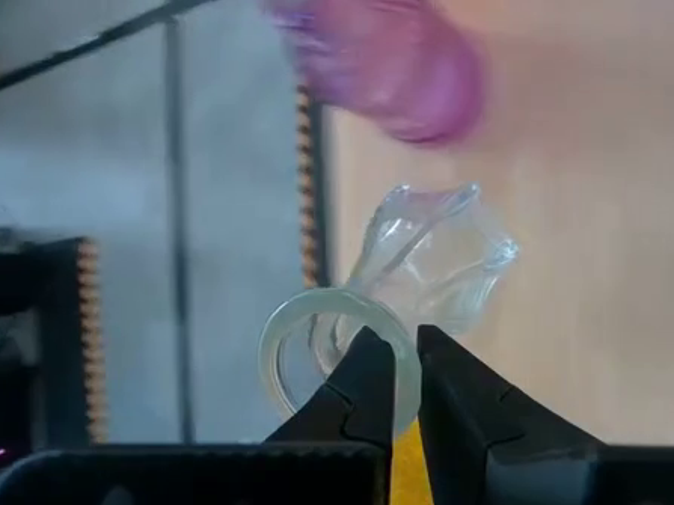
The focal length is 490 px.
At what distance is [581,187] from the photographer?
231mm

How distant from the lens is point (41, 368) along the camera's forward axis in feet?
7.726

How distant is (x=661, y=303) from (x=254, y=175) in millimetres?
1550

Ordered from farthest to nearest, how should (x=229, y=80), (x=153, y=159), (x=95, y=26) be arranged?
(x=95, y=26), (x=153, y=159), (x=229, y=80)

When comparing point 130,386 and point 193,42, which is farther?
point 130,386

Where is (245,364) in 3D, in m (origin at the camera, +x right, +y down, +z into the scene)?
(-0.314, 0.384, 1.691)

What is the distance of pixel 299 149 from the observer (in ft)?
5.163

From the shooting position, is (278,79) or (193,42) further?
(193,42)

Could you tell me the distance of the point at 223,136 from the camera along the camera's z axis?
5.742ft

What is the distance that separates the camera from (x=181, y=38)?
73.86 inches

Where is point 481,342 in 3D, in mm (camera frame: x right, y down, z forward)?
(78, 48, 256)

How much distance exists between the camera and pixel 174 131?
6.207 feet

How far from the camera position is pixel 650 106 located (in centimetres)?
21.5

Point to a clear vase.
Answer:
(400, 282)

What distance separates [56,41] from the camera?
2.353 meters

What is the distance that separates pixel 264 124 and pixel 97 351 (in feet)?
4.145

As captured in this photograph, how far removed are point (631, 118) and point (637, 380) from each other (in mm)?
122

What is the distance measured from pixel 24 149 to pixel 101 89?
2.171 ft
